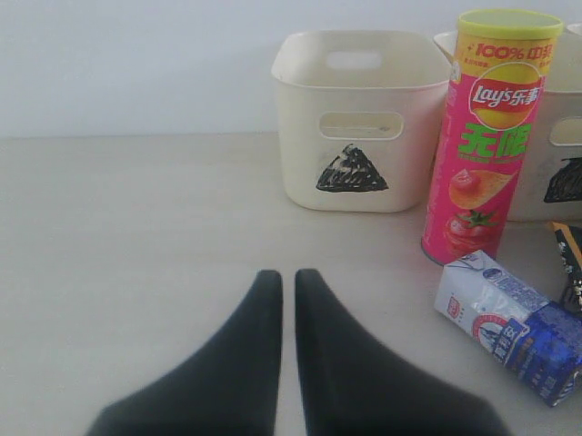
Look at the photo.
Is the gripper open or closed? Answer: Nearly closed, with a narrow gap
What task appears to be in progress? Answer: Possibly sorting items into bins
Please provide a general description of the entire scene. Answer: The photo shows a pale tabletop against a plain light wall, with cream-coloured bins standing towards the back. A pink Lay's canister stands upright on the right, and a blue and white package lies in front of it beside a partly visible dark object. The dark, blurred fingers of a gripper appear at the bottom of the view.
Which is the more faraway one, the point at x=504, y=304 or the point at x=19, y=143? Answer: The point at x=19, y=143.
